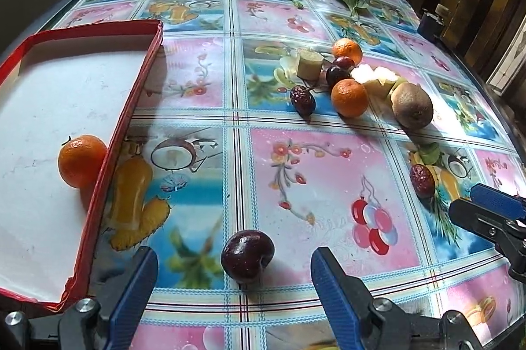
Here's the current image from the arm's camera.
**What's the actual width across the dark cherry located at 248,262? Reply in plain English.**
The dark cherry located at 248,262: about 25mm.

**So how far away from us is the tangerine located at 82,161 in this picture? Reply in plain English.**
Roughly 150mm.

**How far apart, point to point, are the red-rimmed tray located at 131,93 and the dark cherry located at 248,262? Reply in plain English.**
146mm

